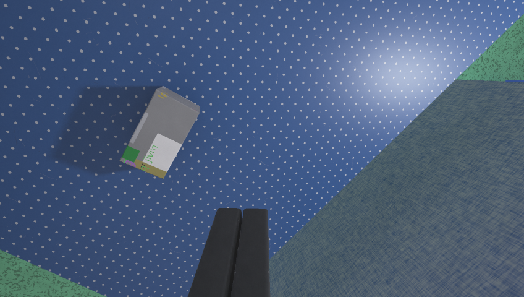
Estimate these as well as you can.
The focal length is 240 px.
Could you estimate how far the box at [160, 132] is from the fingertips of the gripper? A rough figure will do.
approximately 16 cm

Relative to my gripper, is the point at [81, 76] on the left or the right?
left

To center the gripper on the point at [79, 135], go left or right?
left

